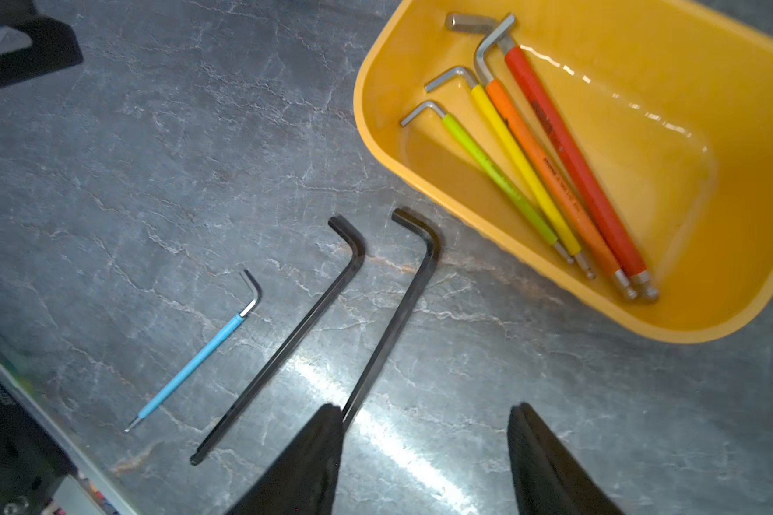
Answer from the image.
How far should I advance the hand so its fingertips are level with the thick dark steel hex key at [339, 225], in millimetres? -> 155
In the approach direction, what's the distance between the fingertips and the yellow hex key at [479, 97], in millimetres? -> 191
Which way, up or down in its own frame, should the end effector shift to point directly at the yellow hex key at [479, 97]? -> up
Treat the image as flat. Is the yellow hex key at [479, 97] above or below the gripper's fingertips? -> above
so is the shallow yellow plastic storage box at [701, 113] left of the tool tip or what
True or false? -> false
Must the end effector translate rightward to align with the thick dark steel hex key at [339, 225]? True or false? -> false
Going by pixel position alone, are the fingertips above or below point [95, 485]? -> above
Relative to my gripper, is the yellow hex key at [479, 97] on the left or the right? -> right
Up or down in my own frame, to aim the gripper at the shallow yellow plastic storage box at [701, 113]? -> up
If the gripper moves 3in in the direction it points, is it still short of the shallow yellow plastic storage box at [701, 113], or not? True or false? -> true
